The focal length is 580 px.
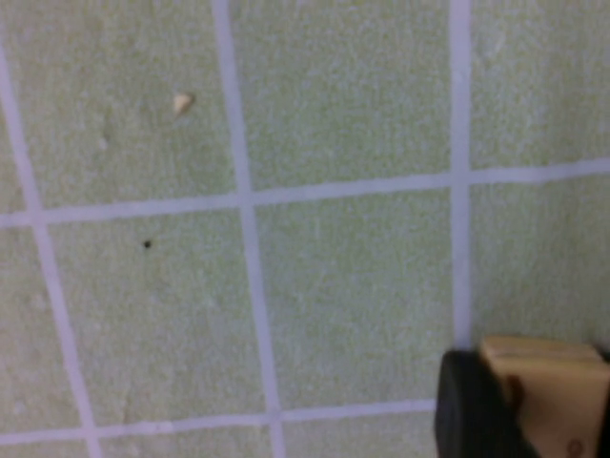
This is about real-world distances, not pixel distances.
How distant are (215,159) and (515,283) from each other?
68mm

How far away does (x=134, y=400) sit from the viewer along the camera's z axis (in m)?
0.13

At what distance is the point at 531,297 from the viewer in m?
0.12

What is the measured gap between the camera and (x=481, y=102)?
0.11m

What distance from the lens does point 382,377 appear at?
13.1 cm

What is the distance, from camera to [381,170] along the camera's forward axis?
0.12 m

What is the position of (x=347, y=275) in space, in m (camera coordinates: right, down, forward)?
(0.009, 0.007, 0.124)

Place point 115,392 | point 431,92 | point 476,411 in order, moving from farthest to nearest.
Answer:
point 115,392
point 431,92
point 476,411

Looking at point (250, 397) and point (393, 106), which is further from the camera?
point (250, 397)

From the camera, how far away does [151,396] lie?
0.13 metres

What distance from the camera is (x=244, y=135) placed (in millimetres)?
115

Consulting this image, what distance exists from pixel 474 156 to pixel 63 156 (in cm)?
8.2

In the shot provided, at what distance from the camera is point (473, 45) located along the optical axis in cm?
10.9

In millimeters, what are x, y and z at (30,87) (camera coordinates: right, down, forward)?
(-53, -30, 113)

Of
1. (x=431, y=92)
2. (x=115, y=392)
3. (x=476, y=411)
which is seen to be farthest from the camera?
(x=115, y=392)

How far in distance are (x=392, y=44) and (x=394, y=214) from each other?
0.03 metres

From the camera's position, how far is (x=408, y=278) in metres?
0.12

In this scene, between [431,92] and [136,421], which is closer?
[431,92]

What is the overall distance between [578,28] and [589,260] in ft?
0.15

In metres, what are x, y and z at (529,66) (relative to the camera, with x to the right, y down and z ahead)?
(0.043, -0.033, 0.111)

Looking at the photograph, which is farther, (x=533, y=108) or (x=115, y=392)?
(x=115, y=392)

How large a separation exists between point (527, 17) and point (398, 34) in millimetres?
24

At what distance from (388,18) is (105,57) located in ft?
0.18
